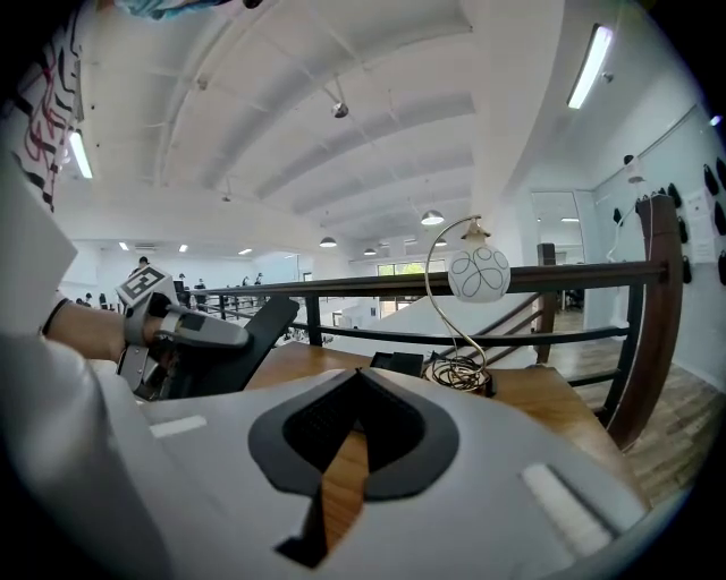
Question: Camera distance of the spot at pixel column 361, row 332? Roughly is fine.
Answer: 74 cm

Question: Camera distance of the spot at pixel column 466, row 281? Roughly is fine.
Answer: 33 cm

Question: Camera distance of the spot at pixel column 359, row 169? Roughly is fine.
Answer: 383 cm

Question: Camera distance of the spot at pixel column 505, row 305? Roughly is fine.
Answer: 160 cm

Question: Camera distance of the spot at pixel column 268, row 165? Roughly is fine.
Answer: 335 cm

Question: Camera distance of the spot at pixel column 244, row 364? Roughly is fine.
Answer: 14 cm

